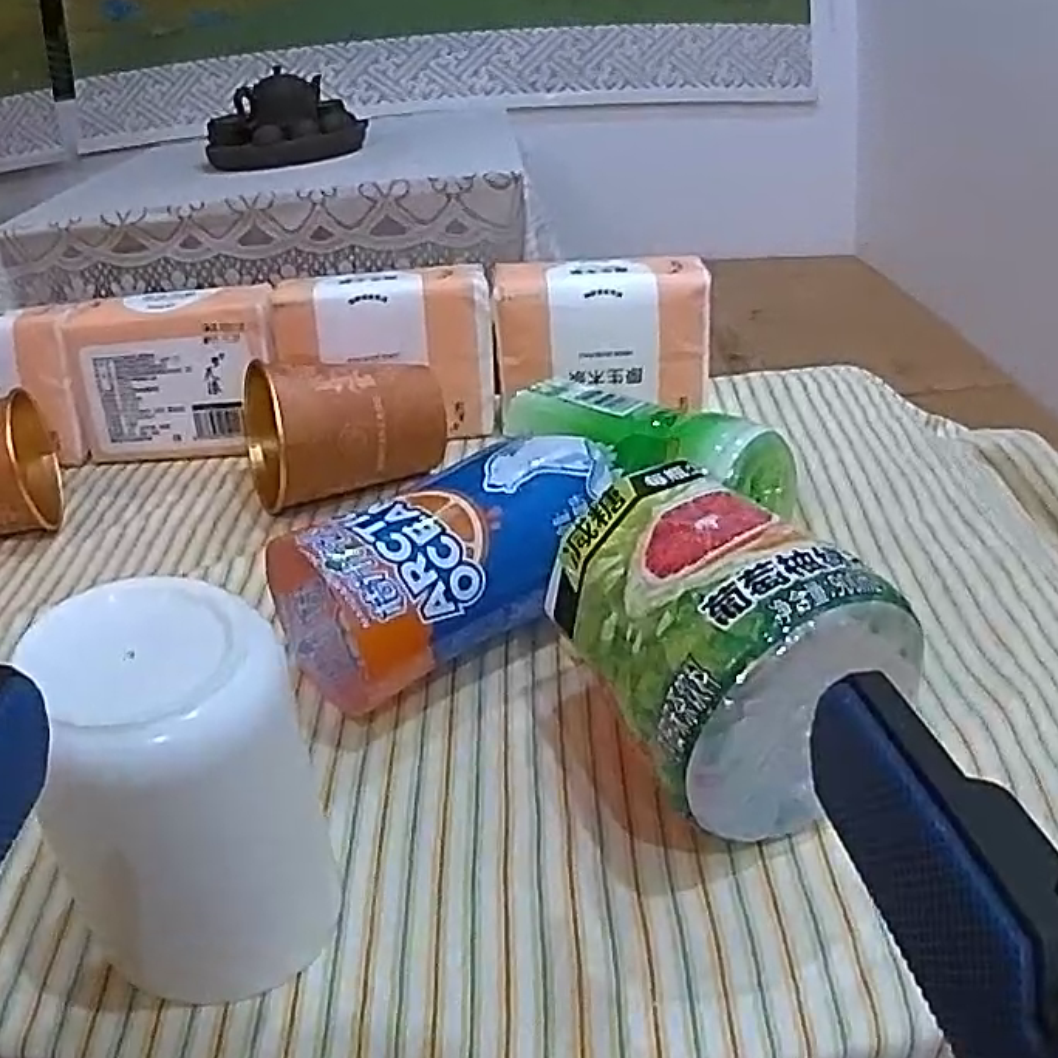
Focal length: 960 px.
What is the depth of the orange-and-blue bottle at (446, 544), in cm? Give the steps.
True size ≈ 6.0 cm
Opposite edges: (420, 483), (490, 643)
Size in pixels = √((490 - 420)² + (643 - 483)²) = 175 px
Distance from the camera = focal length × true size / size in pixels = 960 × 6.0 / 175 = 32.9 cm
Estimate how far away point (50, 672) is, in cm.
20.1
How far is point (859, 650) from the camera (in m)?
0.224
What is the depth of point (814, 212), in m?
1.811
